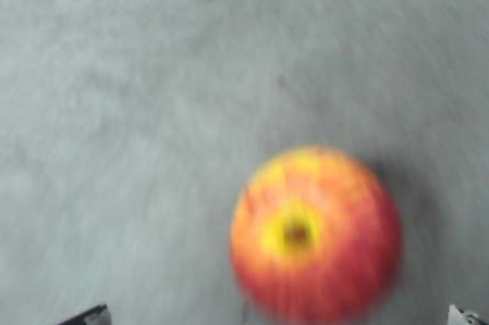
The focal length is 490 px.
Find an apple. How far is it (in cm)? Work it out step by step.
Pixel: (317, 247)
Edge pixels: (269, 314), (363, 165)
Span in the image = sqrt((363 - 269)**2 + (314 - 165)**2) = 176 px
Physical span ~ 6.9 cm
Distance = focal length * physical span / span in the image = 490 * 6.9 / 176 = 19.2 cm
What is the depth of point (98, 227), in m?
0.280
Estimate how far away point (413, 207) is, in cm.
23.4
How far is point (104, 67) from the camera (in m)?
0.297
